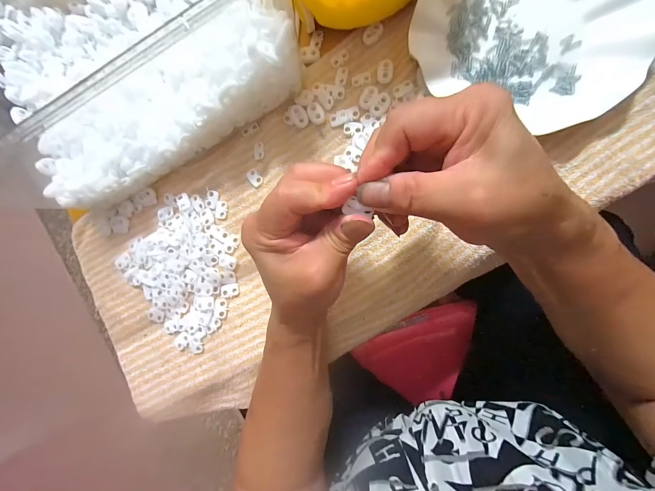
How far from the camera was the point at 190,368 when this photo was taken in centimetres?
29.2

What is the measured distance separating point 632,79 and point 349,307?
0.29 meters

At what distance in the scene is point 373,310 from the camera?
273 millimetres

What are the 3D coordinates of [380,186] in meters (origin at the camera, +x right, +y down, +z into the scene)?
(0.028, -0.031, 0.151)

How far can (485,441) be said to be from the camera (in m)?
0.21

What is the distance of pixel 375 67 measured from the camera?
27.3 cm

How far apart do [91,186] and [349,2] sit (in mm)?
285

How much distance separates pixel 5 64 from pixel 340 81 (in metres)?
0.33

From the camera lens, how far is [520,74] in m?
0.25

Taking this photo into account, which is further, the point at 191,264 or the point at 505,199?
the point at 191,264

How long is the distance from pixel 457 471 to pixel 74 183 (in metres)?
0.40

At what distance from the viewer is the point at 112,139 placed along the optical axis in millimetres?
275

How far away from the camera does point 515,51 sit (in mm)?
252

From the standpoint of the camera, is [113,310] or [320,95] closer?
[320,95]

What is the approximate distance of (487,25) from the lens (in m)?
0.26

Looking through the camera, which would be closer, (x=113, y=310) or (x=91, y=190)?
(x=91, y=190)

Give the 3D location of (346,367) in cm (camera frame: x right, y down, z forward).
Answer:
(2.7, 17.7, 41.5)

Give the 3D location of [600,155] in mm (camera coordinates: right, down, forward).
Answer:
(231, -76, 241)

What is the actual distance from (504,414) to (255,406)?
8.64 inches

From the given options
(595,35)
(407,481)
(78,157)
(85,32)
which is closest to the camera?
(407,481)

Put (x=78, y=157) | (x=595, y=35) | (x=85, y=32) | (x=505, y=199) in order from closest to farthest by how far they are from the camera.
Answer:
(x=505, y=199) → (x=595, y=35) → (x=78, y=157) → (x=85, y=32)

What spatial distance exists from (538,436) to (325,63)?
37.4 cm

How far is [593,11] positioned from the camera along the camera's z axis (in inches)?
9.49
